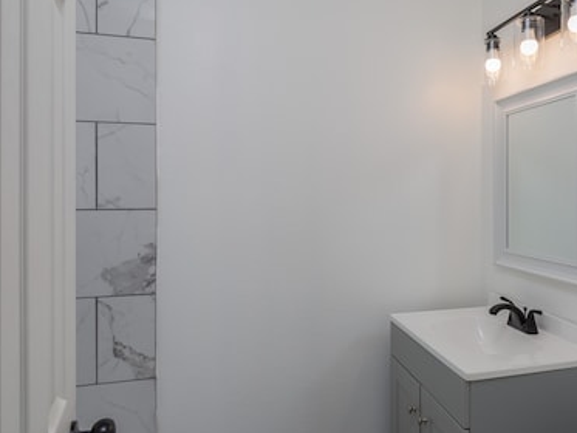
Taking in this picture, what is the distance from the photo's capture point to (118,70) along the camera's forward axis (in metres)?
1.64

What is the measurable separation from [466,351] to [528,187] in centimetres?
68

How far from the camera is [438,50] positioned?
181 cm

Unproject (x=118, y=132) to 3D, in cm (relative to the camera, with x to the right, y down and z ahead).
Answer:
(-59, -30, 165)

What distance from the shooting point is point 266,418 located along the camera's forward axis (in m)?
1.78

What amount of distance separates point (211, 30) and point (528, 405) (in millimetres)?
1677

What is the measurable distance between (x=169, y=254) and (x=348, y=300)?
72 cm

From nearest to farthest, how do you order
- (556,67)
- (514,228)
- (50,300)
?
(50,300) < (556,67) < (514,228)

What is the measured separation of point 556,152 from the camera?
1.39 meters

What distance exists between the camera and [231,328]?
1.75 m

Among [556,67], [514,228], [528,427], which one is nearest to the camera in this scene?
[528,427]

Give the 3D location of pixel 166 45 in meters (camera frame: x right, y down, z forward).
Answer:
(-0.44, -0.64, 1.69)

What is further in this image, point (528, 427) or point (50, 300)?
point (528, 427)

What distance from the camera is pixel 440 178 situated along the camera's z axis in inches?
71.9

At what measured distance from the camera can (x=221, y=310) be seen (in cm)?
175

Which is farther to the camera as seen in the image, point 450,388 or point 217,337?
point 217,337

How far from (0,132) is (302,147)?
1.36 metres

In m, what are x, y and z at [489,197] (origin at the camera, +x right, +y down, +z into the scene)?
(0.89, -0.09, 1.79)

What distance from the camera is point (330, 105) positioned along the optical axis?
1762mm

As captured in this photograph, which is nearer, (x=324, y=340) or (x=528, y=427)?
(x=528, y=427)

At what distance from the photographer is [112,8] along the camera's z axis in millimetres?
1636

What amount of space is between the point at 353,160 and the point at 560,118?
794 millimetres

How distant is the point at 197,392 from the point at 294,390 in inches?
14.6
